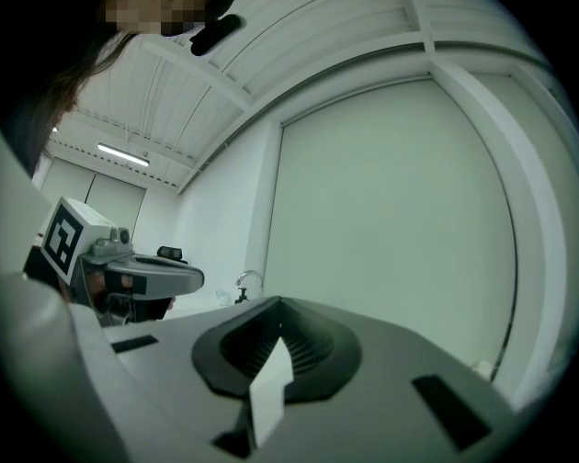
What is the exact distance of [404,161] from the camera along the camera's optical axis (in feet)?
1.911

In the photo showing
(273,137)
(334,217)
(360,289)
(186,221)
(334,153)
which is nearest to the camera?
(360,289)

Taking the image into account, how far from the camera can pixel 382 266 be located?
571 mm

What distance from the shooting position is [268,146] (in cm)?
111.8

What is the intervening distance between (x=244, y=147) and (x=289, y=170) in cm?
69.5

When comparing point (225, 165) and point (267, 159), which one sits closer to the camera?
point (267, 159)

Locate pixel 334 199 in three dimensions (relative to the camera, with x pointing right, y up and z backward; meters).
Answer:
(0.271, 0.189, -0.794)

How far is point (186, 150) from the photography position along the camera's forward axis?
1.955 m

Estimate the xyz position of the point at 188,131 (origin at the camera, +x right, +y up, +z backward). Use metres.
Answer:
(-1.547, 1.534, -1.576)

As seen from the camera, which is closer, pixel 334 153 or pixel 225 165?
pixel 334 153

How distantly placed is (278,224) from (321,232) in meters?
0.343

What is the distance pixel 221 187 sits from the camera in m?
1.445

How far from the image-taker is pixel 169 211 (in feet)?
10.145

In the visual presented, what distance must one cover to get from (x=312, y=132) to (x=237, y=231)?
1.029 metres

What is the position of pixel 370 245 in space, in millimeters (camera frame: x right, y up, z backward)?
(400, -70, -625)

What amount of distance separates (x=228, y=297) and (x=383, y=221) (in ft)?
3.206

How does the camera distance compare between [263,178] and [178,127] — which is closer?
[263,178]

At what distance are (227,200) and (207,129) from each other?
1412mm

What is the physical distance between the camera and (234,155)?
4.780 feet

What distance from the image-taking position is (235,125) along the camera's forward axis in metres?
1.402

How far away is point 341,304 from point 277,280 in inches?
17.31

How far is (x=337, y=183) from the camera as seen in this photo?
31.70 inches

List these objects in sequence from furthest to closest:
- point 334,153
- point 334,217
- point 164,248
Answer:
point 164,248 → point 334,153 → point 334,217
